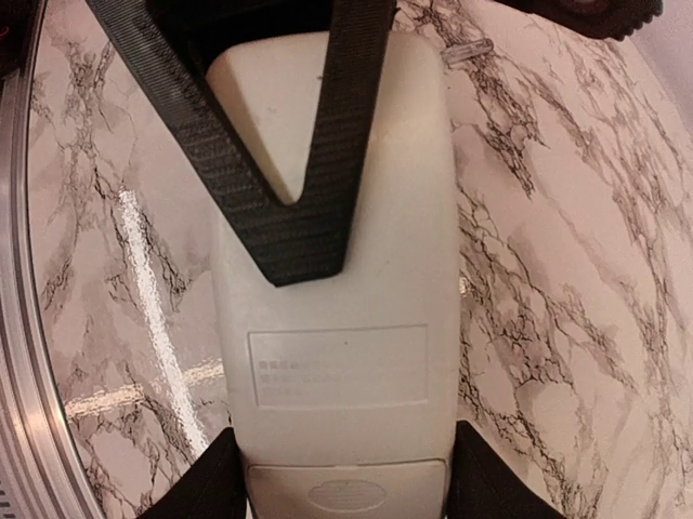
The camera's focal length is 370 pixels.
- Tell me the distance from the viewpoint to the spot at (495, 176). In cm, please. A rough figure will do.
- About 26 centimetres
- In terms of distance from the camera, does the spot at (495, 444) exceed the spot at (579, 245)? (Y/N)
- N
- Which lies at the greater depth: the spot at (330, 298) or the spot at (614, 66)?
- The spot at (614, 66)
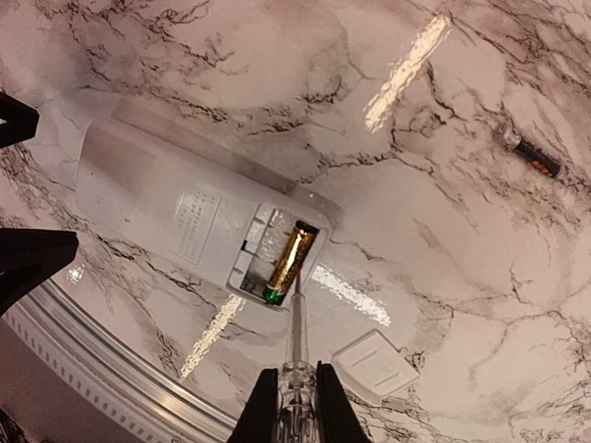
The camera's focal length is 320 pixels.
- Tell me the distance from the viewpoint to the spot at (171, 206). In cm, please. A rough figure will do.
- About 14 centimetres
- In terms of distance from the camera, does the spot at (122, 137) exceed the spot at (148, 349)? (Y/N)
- N
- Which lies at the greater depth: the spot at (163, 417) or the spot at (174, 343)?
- The spot at (163, 417)
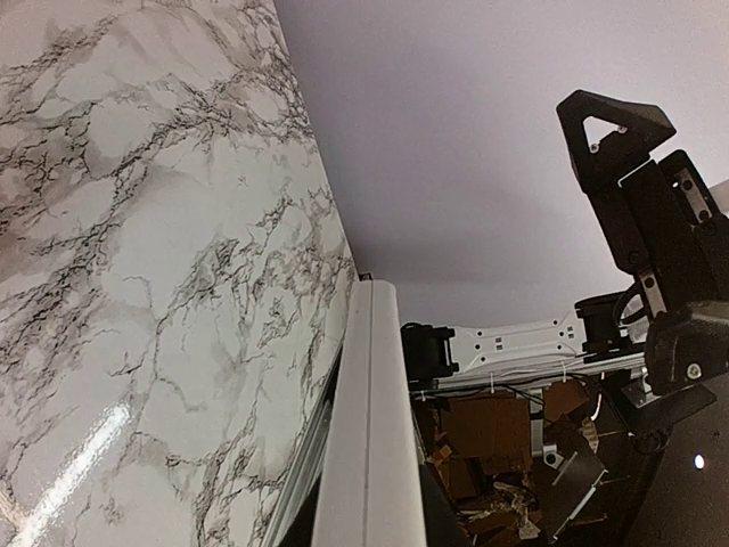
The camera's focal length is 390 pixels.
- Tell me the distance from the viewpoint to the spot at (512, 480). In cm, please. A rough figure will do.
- About 277 centimetres
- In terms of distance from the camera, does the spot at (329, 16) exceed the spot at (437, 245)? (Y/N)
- N
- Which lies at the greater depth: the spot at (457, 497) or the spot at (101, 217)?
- The spot at (457, 497)
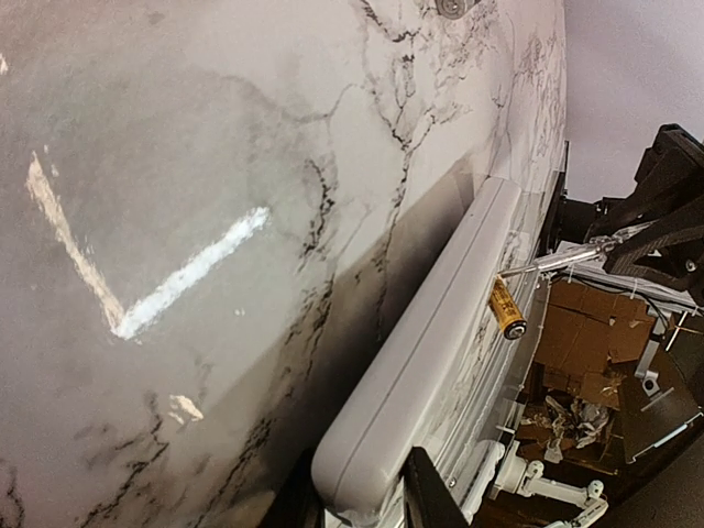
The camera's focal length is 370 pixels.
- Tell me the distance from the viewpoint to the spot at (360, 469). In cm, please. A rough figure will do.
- About 6 centimetres
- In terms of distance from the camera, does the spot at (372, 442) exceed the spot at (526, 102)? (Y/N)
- N
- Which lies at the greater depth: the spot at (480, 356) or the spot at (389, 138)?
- The spot at (480, 356)
